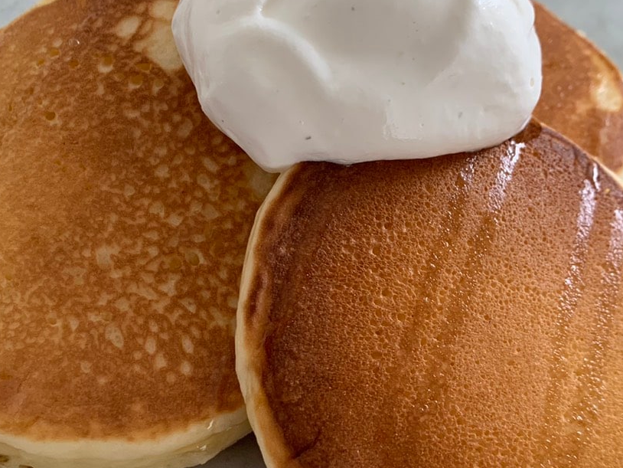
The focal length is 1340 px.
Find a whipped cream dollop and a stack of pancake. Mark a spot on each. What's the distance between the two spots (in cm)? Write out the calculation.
Whipped cream dollop: at (357, 38), depth ~ 24.8 cm
Stack of pancake: at (350, 309), depth ~ 24.6 cm
Offset across the image ~ 5.0 cm
Depth offset = 24.8 - 24.6 = 0.2 cm
Straight-line distance = sqrt(offset across the image**2 + depth offset**2) = sqrt(5.0**2 + 0.2**2) = 5.0 cm
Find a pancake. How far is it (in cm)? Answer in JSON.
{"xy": [63, 248], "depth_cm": 25.3}
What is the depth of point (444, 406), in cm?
24.2
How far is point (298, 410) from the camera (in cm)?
24.0
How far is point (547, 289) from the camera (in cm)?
25.6
